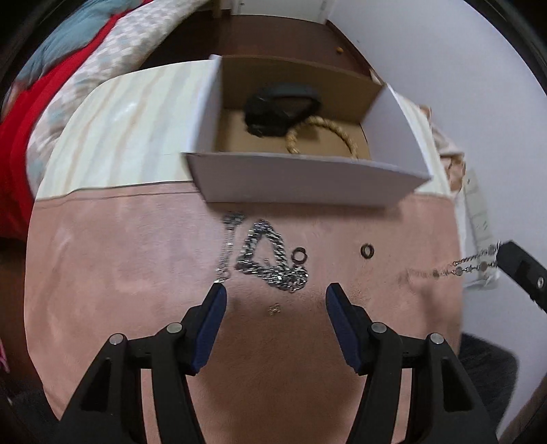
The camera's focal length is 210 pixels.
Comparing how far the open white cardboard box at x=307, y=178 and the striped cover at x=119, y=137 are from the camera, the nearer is the open white cardboard box.
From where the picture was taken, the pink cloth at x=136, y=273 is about 14.0 cm away.
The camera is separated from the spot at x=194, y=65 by 21.4 cm.
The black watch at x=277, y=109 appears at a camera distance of 16.2 cm.
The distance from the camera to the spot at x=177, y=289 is 14.3 cm.
